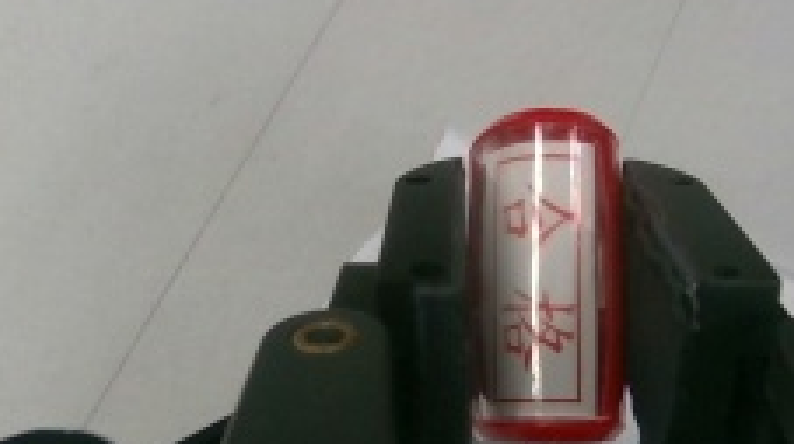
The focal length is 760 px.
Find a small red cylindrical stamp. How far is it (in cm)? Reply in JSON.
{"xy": [543, 155], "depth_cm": 10.7}
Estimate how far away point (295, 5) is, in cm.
22.1
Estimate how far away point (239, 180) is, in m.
0.20
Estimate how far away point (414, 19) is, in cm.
21.9
